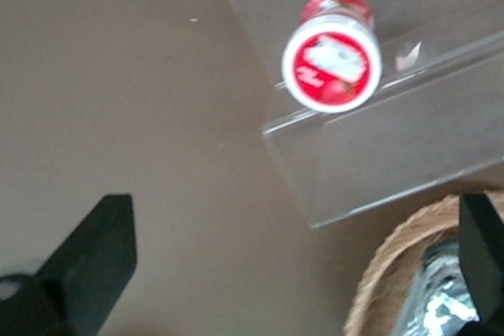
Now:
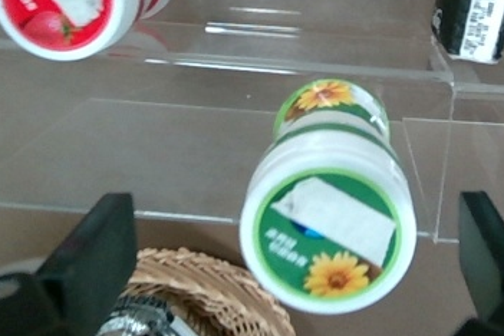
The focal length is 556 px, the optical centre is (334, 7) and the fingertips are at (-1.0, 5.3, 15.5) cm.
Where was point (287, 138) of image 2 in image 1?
out of view
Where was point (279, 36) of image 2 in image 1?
[466, 17]
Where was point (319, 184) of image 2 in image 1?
out of view
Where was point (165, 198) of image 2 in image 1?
[452, 164]
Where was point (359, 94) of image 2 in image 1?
out of view
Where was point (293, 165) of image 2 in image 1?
out of view
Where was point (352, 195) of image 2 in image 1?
out of view
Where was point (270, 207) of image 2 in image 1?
out of view
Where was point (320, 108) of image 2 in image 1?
out of view
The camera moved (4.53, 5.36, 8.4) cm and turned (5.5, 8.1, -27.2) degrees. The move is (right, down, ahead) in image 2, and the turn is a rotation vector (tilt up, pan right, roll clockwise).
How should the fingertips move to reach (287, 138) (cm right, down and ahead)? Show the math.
Match in image 1: out of view, so can't triangulate
Depth ≈ 18.6 cm
Right of the camera = (x − centre x) × depth / focal length = (287 − 334) × 18.6 / 556 = -1.6 cm
Down from the camera = (y − centre y) × depth / focal length = (138 − 7) × 18.6 / 556 = 4.4 cm
From the fingertips = (right, down, depth) − fingertips = (-1.6, 4.4, 18.6) − (-1.0, 5.3, 15.5) = (-0.6, -0.9, 3.1) cm
Between the fingers? no
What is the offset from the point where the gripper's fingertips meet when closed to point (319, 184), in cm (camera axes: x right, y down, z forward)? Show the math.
Match in image 1: out of view, so can't triangulate
Depth ≈ 16.6 cm
Right of the camera = (x − centre x) × depth / focal length = (319 − 334) × 16.6 / 556 = -0.4 cm
Down from the camera = (y − centre y) × depth / focal length = (184 − 7) × 16.6 / 556 = 5.3 cm
From the fingertips = (right, down, depth) − fingertips = (-0.4, 5.3, 16.6) − (-1.0, 5.3, 15.5) = (0.6, 0.0, 1.1) cm
Between the fingers? maybe
